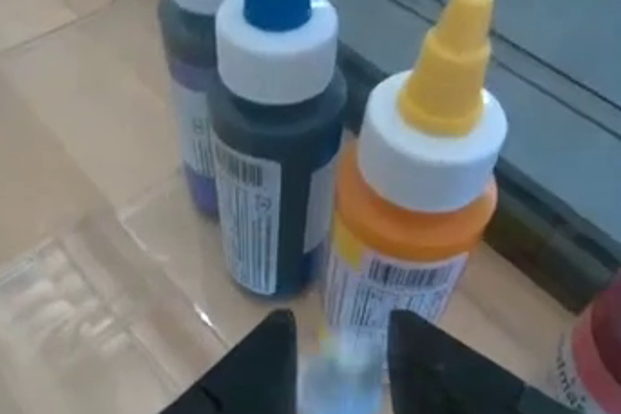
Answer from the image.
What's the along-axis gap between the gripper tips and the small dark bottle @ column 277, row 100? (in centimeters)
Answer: 4.3 cm
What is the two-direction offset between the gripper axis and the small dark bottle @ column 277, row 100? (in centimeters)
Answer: Left 1.4 cm / up 4.0 cm
